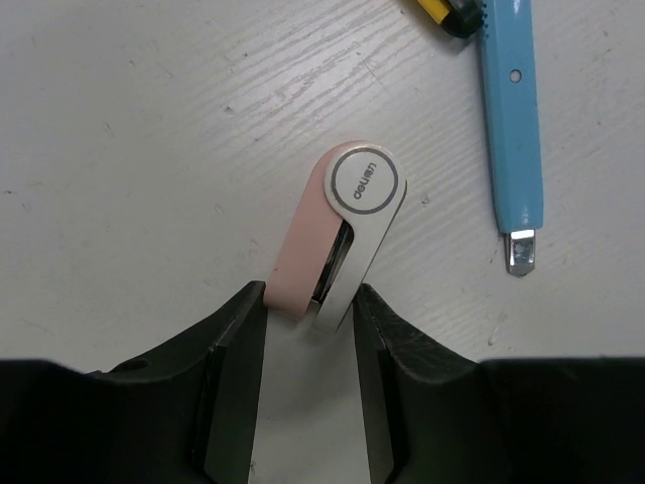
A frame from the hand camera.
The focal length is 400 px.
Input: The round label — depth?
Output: 124 millimetres
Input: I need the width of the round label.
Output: 21 millimetres
